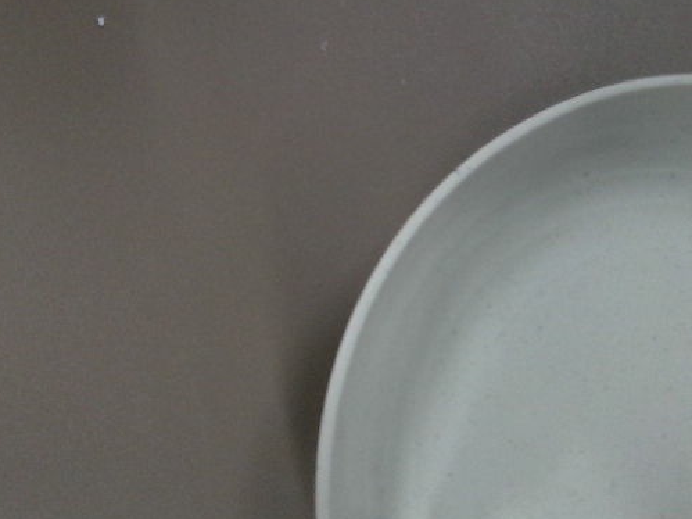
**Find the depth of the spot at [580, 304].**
Roughly 17.9 centimetres.

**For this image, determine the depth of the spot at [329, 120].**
Roughly 17.7 centimetres.

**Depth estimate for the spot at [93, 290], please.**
Roughly 16.4 centimetres.

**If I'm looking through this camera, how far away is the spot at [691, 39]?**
Roughly 19.3 centimetres.

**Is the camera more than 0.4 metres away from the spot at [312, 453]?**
No.

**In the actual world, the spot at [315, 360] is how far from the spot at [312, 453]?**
Roughly 2.4 centimetres.

